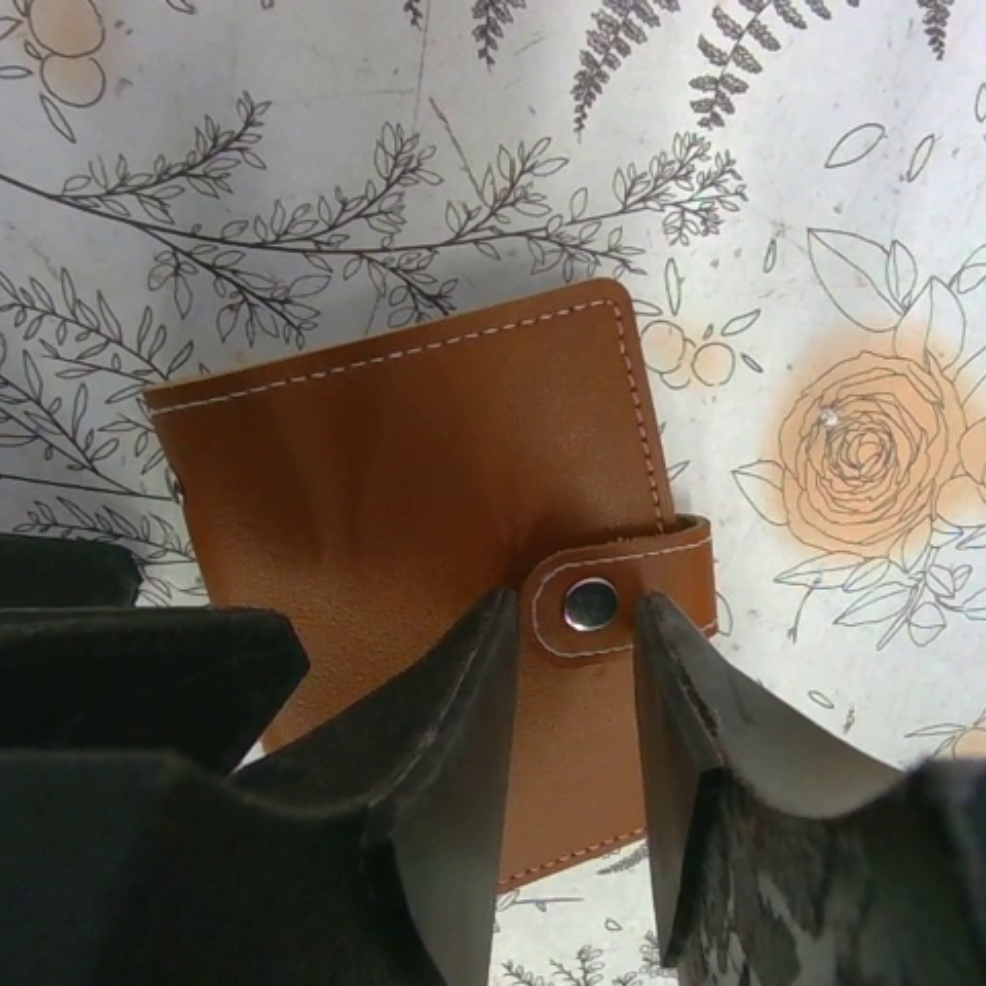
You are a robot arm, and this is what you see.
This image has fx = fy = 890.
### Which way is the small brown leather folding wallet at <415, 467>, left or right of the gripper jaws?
Left

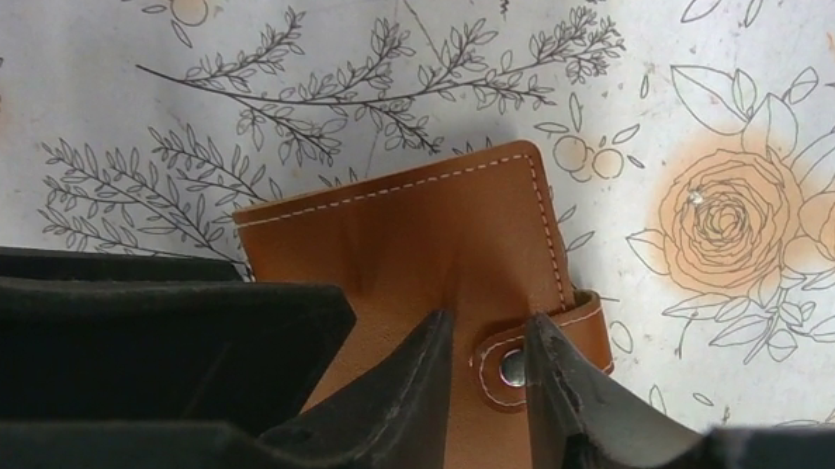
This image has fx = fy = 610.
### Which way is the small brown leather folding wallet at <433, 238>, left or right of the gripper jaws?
Left

